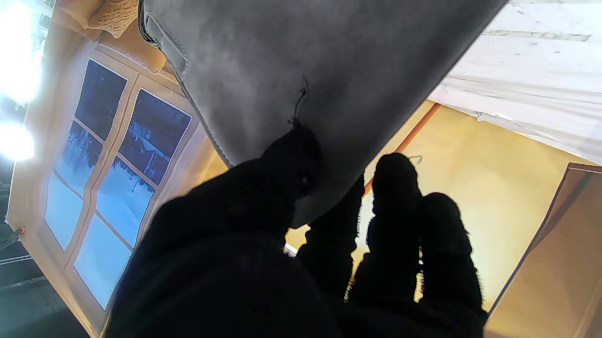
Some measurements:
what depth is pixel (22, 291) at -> 2166 mm.
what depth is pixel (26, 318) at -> 2001 mm.
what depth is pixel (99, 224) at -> 787 mm.
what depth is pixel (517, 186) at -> 448 mm.
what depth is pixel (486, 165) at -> 467 mm.
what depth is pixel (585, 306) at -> 406 mm.
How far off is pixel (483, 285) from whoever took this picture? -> 445 mm.
